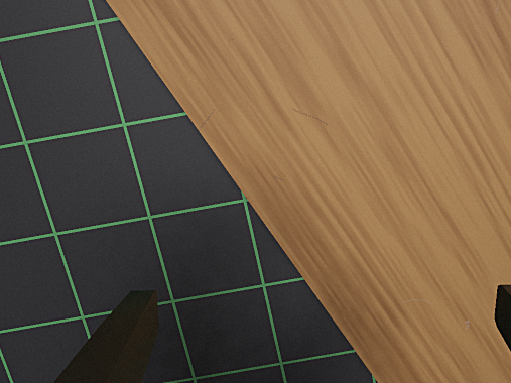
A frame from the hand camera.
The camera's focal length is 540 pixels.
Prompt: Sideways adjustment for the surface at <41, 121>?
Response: 11.4 cm to the left

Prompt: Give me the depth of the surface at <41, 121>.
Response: 23.3 cm

